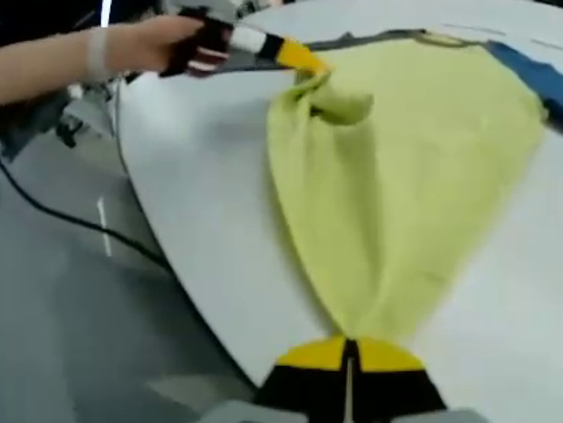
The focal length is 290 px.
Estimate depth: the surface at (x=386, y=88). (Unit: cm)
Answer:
26.2 centimetres
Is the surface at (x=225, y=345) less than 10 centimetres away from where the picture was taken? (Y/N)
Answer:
N
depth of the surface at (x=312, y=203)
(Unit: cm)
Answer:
18.8 centimetres
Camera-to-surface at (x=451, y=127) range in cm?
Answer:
18.6 centimetres
